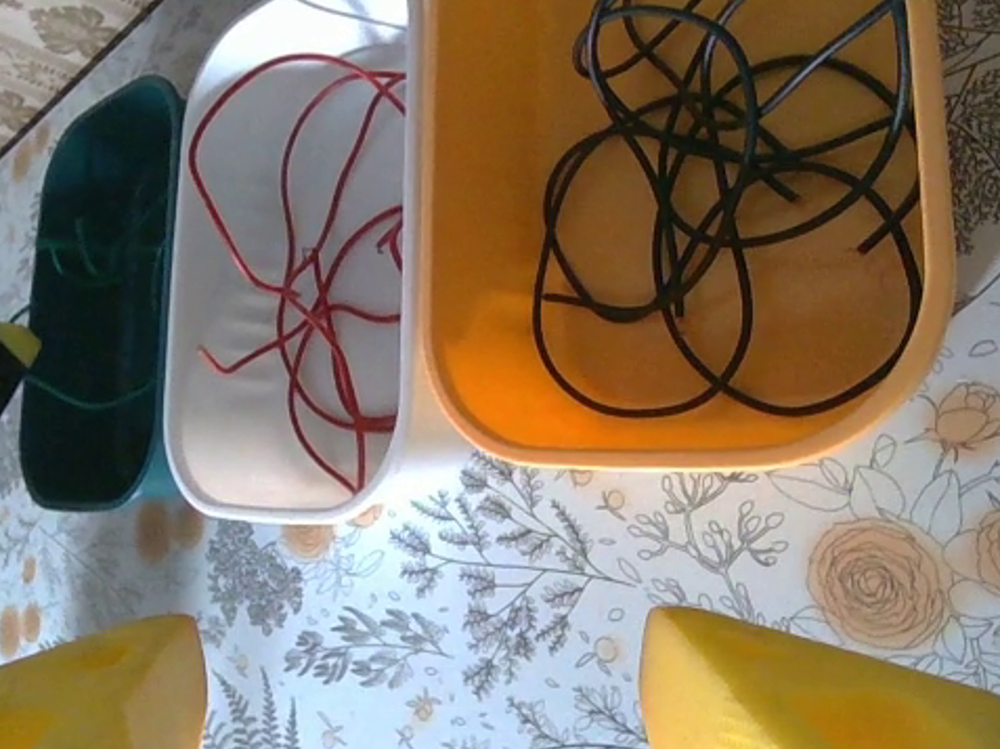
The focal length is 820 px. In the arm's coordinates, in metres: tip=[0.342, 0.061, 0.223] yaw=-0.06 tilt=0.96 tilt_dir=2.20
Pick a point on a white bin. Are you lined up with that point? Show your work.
White bin: at (229, 445)
Where the gripper would land if lowered vertically: (887, 578)
Gap right in the picture: about -0.275 m
Gap up in the picture: about 0.063 m
Picture right, in the arm's axes = (cos(yaw), sin(yaw)) = (cos(-0.06), sin(-0.06)) = (0.998, -0.060)
Picture up, in the arm's axes = (-sin(yaw), cos(yaw)) = (0.060, 0.998)
Move = gap right * picture right + gap up * picture up = -0.275 * (0.998, -0.060) + 0.063 * (0.060, 0.998) = (-0.271, 0.079) m
Target = tip + move = (0.342, 0.061) + (-0.271, 0.079) = (0.071, 0.140) m
Distance to move = sqrt((-0.271)^2 + 0.079^2) = 0.282 m
Lined up (within 0.02 m)? 0.282 >= 0.02, so no
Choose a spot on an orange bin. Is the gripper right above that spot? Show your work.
Orange bin: at (470, 152)
Where the gripper would land if lowered vertically: (887, 578)
Gap right in the picture: about -0.111 m
Gap up in the picture: about 0.160 m
Picture right, in the arm's axes = (cos(yaw), sin(yaw)) = (cos(-0.06), sin(-0.06)) = (0.998, -0.060)
Picture up, in the arm's axes = (-sin(yaw), cos(yaw)) = (0.060, 0.998)
Move = gap right * picture right + gap up * picture up = -0.111 * (0.998, -0.060) + 0.160 * (0.060, 0.998) = (-0.101, 0.166) m
Target = tip + move = (0.342, 0.061) + (-0.101, 0.166) = (0.241, 0.227) m
Distance to move = sqrt((-0.101)^2 + 0.166^2) = 0.194 m
Lined up (within 0.02 m)? 0.194 >= 0.02, so no
